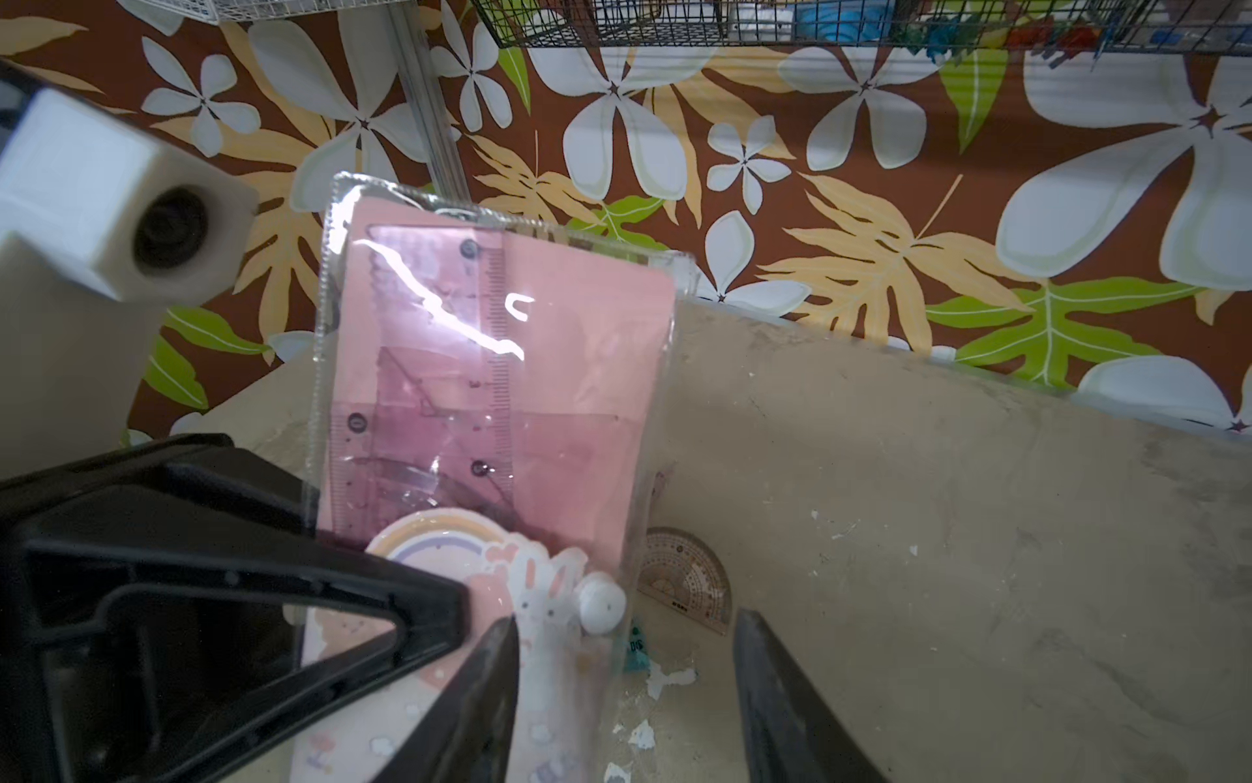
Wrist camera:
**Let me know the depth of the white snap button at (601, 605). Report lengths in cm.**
10.5

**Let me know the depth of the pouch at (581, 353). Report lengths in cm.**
10.9

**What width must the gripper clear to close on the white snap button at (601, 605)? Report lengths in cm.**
1.2

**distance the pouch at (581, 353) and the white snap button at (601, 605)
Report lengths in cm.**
5.7

